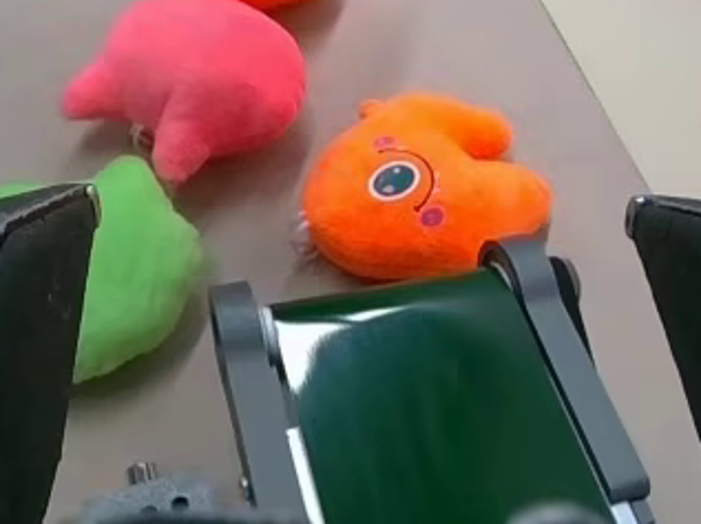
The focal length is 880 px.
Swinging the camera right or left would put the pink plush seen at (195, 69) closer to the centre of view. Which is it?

Left.

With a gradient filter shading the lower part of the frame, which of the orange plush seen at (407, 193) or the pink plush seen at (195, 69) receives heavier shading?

The orange plush.

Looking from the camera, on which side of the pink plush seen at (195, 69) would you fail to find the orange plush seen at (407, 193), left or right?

Left.

